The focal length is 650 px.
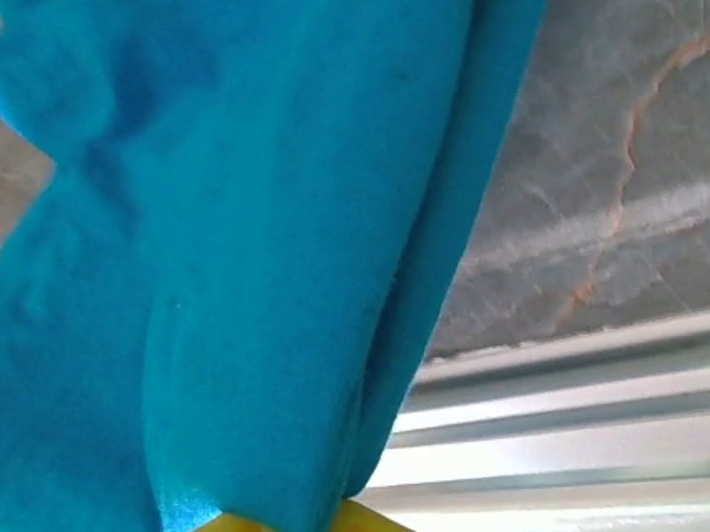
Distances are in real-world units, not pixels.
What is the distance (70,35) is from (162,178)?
0.068m

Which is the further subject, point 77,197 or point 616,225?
point 77,197

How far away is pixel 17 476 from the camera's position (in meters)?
0.193

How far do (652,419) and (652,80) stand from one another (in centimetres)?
12.1

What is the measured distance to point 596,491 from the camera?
261 mm

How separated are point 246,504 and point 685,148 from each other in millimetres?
169

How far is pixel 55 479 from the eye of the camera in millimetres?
195

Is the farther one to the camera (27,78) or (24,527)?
(27,78)

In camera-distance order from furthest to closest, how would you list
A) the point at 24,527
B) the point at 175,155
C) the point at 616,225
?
the point at 175,155 → the point at 616,225 → the point at 24,527

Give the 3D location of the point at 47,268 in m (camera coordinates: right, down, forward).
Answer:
(-0.116, 0.001, 0.237)

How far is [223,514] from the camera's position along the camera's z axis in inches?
3.43

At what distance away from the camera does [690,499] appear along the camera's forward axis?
0.246 meters

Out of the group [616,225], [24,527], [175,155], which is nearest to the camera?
[24,527]

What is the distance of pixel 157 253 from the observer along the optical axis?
23.4 cm

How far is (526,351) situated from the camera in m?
0.246

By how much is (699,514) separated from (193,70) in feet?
0.818

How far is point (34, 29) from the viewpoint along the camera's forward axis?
0.254 metres

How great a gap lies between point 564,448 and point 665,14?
6.28 inches

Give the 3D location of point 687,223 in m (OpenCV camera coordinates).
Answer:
(0.101, -0.013, 0.205)

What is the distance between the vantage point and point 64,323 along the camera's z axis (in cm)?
22.7

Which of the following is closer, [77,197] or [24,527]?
[24,527]

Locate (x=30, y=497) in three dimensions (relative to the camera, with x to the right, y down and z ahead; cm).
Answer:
(-10.0, 7.2, 19.1)
